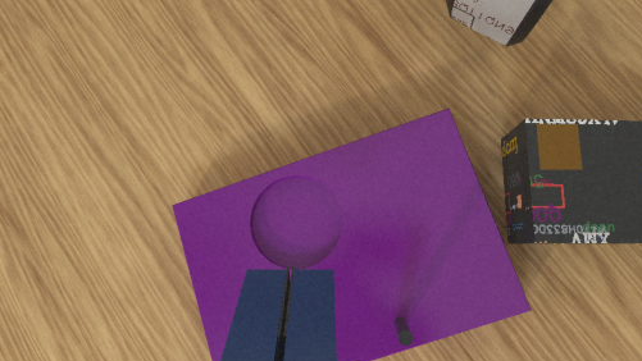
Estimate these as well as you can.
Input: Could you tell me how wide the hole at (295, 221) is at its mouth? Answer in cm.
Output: 4.1 cm
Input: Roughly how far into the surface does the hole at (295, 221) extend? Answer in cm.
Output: 0.4 cm
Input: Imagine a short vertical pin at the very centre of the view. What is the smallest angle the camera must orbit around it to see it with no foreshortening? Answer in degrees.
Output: 78 degrees
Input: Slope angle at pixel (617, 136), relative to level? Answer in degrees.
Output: 10 degrees
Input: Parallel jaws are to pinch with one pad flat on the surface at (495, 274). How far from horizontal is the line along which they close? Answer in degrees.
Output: 90 degrees
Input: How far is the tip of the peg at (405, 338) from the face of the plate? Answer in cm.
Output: 2.7 cm
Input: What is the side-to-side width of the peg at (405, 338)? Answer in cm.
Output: 0.5 cm
